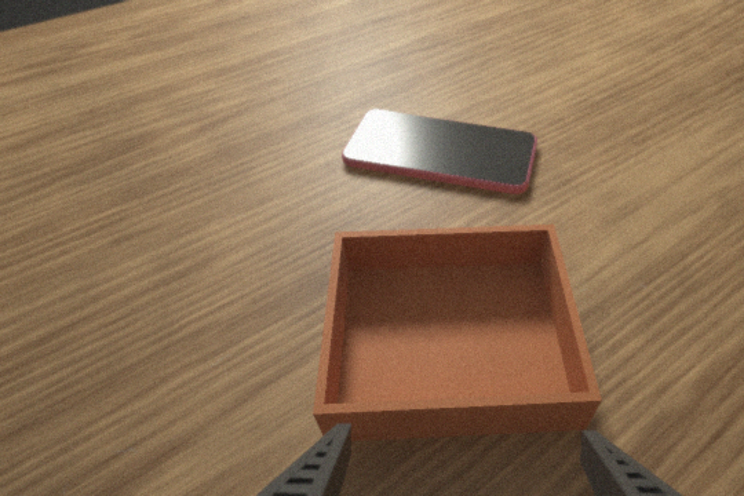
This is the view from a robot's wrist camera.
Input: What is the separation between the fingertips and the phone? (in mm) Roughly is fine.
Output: 277 mm.
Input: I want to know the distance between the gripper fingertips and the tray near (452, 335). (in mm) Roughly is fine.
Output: 145 mm.
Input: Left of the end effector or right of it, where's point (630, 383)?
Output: Right.
